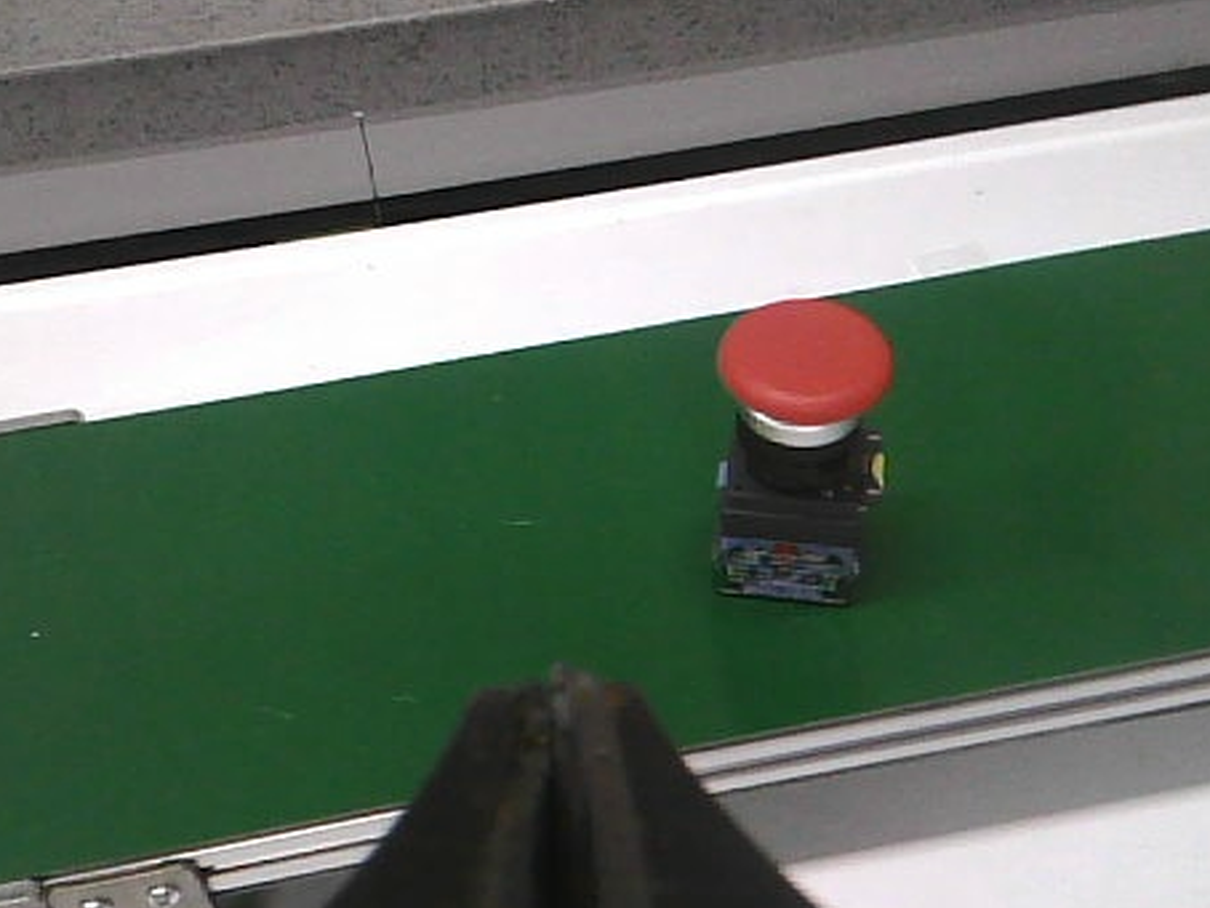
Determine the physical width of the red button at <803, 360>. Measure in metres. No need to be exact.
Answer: 0.04 m
